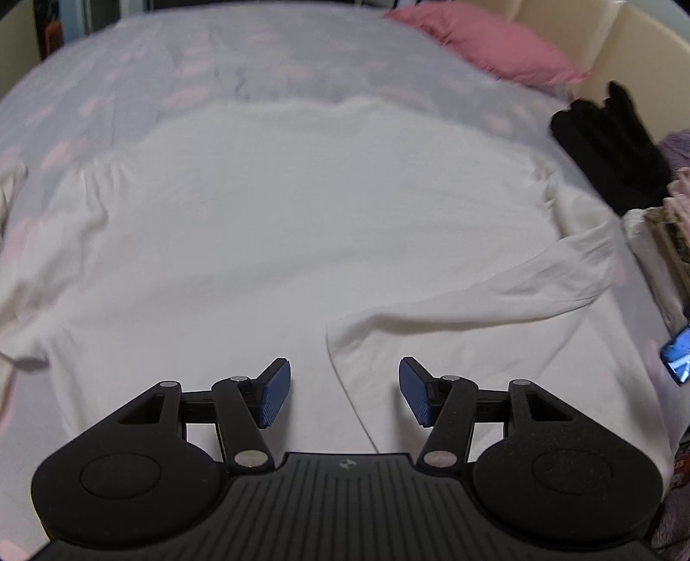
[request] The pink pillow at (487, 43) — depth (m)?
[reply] 0.658 m
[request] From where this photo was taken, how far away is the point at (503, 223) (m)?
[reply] 0.285 m
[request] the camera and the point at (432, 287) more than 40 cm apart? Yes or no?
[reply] no
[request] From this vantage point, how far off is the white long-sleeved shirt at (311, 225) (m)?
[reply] 0.231 m
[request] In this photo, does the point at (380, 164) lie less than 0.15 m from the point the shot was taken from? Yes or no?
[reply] no
